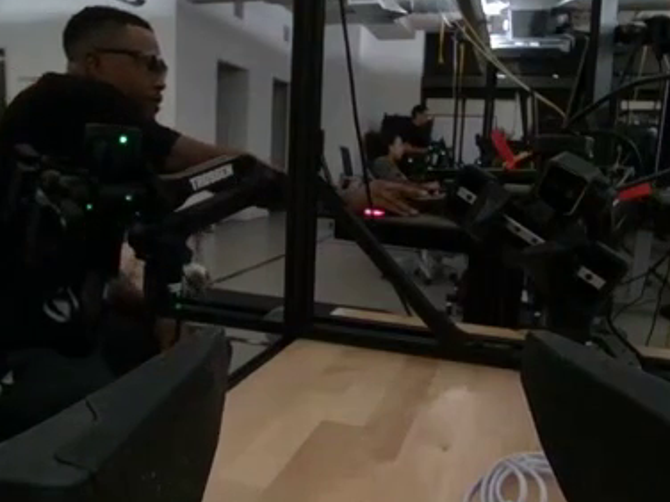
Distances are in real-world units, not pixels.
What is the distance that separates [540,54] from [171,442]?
5071 millimetres

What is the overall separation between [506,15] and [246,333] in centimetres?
448.3

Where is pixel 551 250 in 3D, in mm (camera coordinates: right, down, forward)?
(205, -1, 557)

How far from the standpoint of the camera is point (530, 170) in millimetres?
651

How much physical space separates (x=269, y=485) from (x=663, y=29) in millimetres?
1347

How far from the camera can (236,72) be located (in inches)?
196.32

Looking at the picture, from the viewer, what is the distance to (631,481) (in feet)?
0.251

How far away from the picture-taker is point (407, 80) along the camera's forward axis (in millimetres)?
4628

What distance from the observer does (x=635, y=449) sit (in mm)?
75

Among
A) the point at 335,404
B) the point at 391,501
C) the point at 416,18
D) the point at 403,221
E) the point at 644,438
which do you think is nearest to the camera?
the point at 644,438

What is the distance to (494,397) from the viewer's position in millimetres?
646

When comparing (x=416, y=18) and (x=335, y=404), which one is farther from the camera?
(x=416, y=18)

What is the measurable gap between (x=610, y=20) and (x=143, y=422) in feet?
3.892

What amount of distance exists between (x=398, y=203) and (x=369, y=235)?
18.60 inches

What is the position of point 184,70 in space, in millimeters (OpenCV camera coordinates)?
(-1252, -1500, 4764)

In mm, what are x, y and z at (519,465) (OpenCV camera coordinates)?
(155, 181, 494)

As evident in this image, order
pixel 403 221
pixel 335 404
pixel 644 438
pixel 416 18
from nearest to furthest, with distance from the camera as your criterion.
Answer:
pixel 644 438
pixel 335 404
pixel 403 221
pixel 416 18

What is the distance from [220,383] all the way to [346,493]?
39.4cm

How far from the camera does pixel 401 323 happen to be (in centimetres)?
82.4

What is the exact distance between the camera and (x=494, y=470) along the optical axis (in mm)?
484

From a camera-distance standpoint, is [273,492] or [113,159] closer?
[273,492]

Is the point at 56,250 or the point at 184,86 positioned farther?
the point at 184,86

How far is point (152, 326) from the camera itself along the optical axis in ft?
2.964
